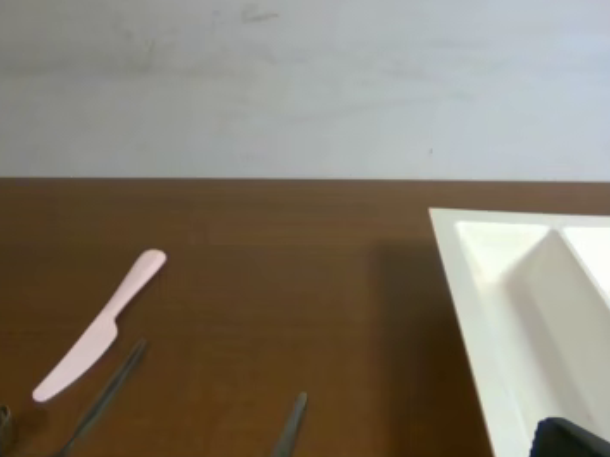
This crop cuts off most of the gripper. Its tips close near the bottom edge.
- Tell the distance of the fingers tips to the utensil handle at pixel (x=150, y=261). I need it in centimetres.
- 37.7 cm
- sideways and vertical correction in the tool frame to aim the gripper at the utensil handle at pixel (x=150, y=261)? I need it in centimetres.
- 9.8 cm left, then 13.6 cm down
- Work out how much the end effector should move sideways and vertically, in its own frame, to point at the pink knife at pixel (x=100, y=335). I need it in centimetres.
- 11.5 cm left, then 14.6 cm down
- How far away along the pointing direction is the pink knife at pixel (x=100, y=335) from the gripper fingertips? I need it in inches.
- 9.7 in
